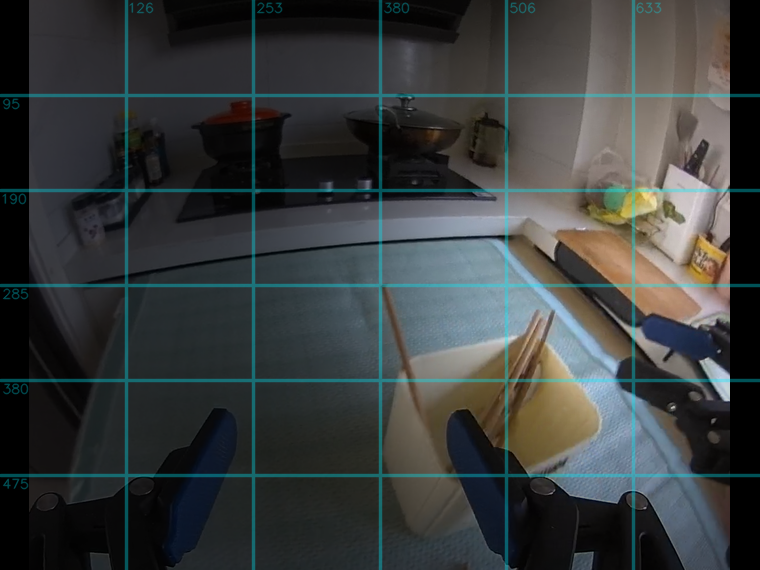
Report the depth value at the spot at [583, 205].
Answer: Estimated at 0.932 meters.
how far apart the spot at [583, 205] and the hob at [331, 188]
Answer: About 0.744 meters apart.
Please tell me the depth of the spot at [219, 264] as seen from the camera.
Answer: Roughly 0.619 meters from the viewpoint.
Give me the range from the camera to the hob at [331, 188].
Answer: The camera is 0.763 meters from the hob at [331, 188].
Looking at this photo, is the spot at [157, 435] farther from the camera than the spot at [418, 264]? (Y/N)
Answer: N
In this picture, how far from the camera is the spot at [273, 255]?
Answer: The spot at [273, 255] sits about 0.650 meters away.
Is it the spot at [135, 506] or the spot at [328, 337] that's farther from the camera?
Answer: The spot at [328, 337] is further away.
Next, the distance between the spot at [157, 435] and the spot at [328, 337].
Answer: They're about 0.264 meters apart.
